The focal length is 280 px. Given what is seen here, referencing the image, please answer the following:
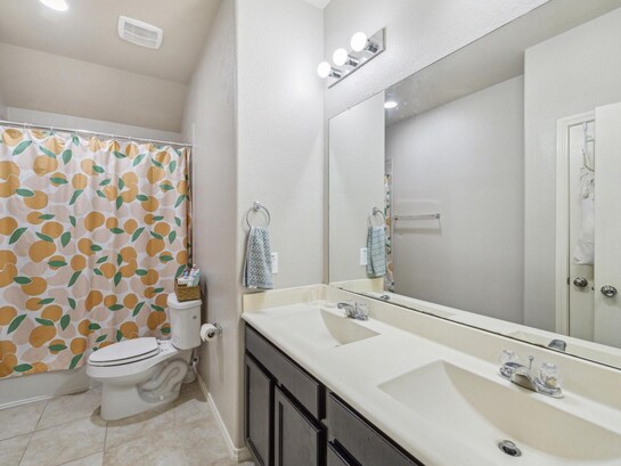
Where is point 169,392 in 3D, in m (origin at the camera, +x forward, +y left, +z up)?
(2.01, 1.04, -1.17)

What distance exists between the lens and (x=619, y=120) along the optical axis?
0.77 metres

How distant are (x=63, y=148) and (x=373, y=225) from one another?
2358 millimetres

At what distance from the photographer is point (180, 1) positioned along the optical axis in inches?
65.9

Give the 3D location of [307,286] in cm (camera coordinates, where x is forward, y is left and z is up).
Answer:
(173, 3, -33)

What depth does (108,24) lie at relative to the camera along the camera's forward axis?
183 cm

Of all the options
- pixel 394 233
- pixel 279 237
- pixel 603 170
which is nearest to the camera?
pixel 603 170

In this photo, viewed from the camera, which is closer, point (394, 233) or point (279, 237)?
point (394, 233)

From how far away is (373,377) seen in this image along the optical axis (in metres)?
0.84

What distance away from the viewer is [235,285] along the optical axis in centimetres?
151

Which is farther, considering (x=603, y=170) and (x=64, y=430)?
(x=64, y=430)

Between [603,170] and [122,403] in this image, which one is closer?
[603,170]

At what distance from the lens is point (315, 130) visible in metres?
1.78

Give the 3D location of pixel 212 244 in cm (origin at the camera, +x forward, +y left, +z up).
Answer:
(190, 68, -8)

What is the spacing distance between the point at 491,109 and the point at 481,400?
3.08ft

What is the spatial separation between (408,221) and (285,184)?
0.71m

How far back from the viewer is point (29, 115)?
232cm

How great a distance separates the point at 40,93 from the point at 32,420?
2.50 m

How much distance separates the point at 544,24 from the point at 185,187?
240cm

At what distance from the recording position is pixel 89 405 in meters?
1.93

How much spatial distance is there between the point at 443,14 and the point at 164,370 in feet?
8.58

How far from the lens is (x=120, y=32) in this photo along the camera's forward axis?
6.17 ft

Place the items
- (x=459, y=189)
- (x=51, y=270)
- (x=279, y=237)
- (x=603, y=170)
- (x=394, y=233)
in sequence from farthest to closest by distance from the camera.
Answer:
(x=51, y=270), (x=279, y=237), (x=394, y=233), (x=459, y=189), (x=603, y=170)
